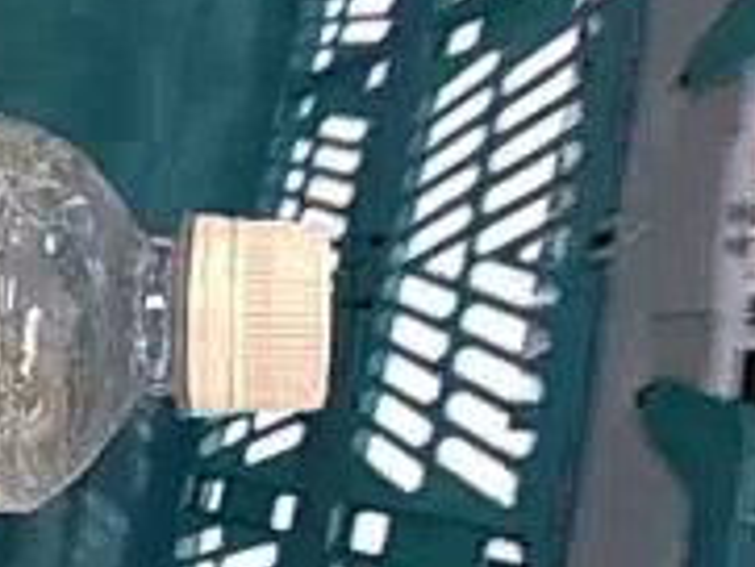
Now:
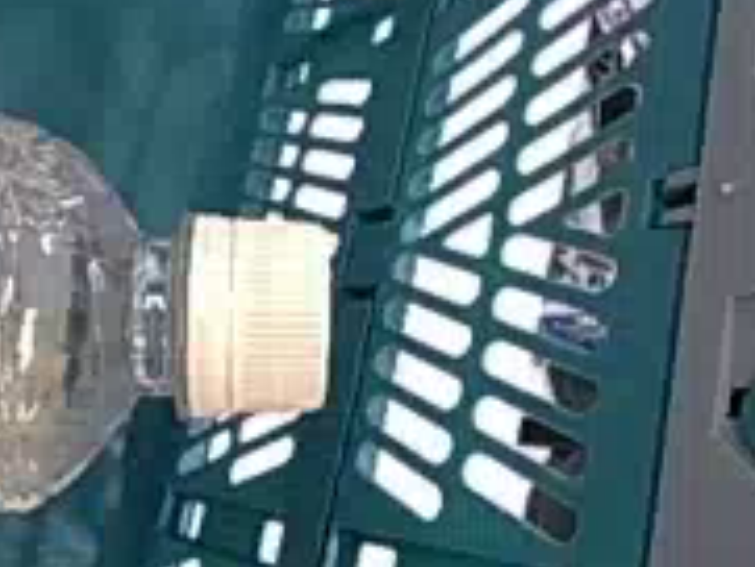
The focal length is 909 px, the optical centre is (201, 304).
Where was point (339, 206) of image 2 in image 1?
[340, 229]
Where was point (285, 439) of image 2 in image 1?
[294, 427]
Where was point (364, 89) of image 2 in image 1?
[361, 127]
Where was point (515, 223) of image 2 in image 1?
[482, 251]
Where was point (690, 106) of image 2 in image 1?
[614, 167]
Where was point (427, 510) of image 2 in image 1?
[411, 484]
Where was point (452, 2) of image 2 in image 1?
[433, 60]
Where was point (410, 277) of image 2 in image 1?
[398, 293]
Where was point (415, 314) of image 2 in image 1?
[401, 325]
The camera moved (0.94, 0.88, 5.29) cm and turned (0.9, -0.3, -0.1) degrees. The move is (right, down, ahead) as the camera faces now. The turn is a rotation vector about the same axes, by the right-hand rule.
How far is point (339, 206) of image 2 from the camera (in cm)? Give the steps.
In image 1: (340, 229)
Lens distortion: small
Corrected for the turn = (340, 229) rotated by (-0.9, 0.3, 0.1) degrees = (345, 244)
Disparity in y = 244 - 206 = 38 px
Pixels from centre = 244 - 304 = -60 px
Depth = (focal length * move down - pixels from centre * move ahead) / disparity = (909 * 0.88 - (-60) * 5.29) / 38 = (799.92 - (-317.4)) / 38 = 1117.32 / 38 = 29.4 cm
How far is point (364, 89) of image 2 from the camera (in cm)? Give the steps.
In image 1: (361, 127)
Lens distortion: small
Corrected for the turn = (361, 127) rotated by (-0.9, 0.3, 0.1) degrees = (366, 142)
Disparity in y = 142 - 89 = 53 px
Pixels from centre = 142 - 304 = -162 px
Depth = (focal length * move down - pixels from centre * move ahead) / disparity = (909 * 0.88 - (-162) * 5.29) / 53 = (799.92 - (-856.98)) / 53 = 1656.9 / 53 = 31.3 cm
